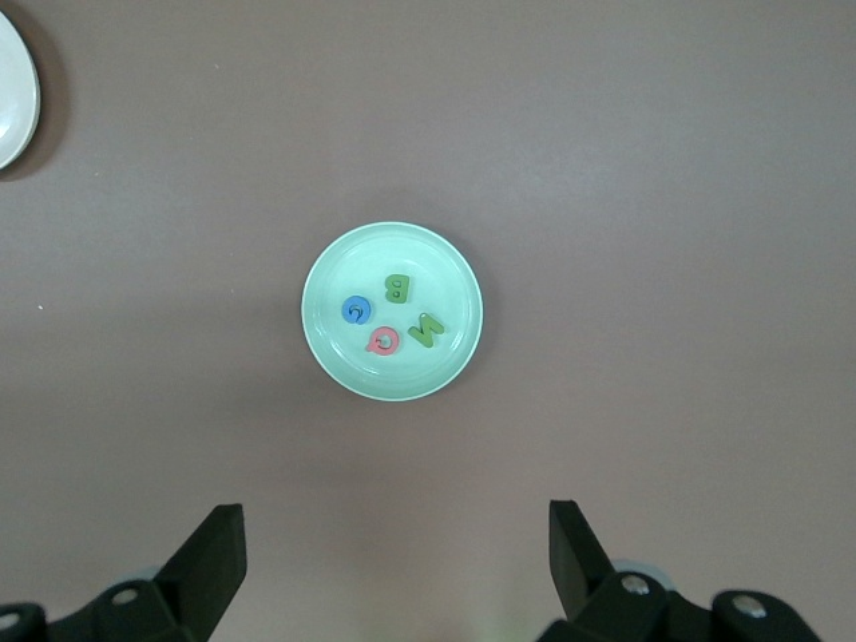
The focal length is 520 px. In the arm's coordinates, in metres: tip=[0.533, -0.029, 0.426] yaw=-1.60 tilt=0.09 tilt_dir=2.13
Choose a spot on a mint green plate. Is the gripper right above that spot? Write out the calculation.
Mint green plate: at (391, 310)
Where the gripper would land: (446, 313)
Offset right in the image ≈ -0.063 m
Offset up in the image ≈ 0.003 m
Image right, in the arm's axes = (cos(yaw), sin(yaw)) = (cos(-1.60), sin(-1.60)) = (-0.029, -1.000)
Image up, in the arm's axes = (-sin(yaw), cos(yaw)) = (1.000, -0.029)
Move = offset right · image right + offset up · image up = -0.063 · (-0.029, -1.000) + 0.003 · (1.000, -0.029) = (0.005, 0.063) m
Target = tip + move = (0.533, -0.029) + (0.005, 0.063) = (0.538, 0.034) m
Length of the move = √(0.005² + 0.063²) = 0.063 m
Lined up (within 0.02 m)? 0.063 ≥ 0.02, so no
